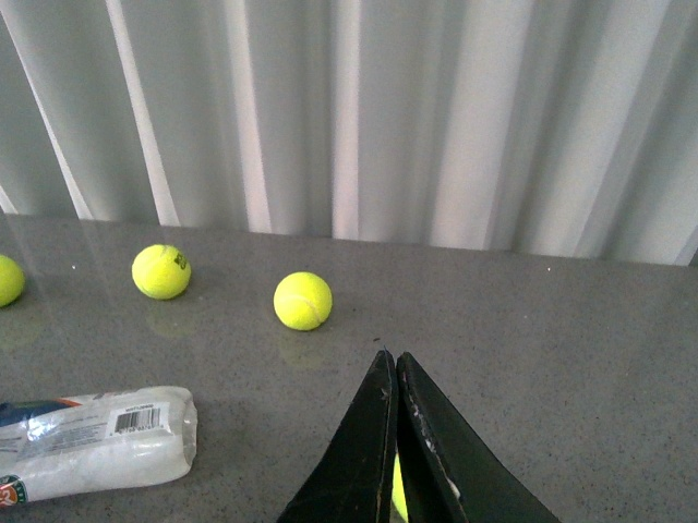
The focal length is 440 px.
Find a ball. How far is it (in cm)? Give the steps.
Pixel: (303, 294)
Edge pixels: (274, 301), (332, 301)
Apparent size = 332 − 274 = 58 px
Real size ≈ 6.6 cm
Distance from the camera = focal length × real size / apparent size = 440 × 6.6 / 58 = 50.1 cm
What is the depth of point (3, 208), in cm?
73.6
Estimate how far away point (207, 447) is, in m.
0.382
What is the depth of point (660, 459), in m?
0.384
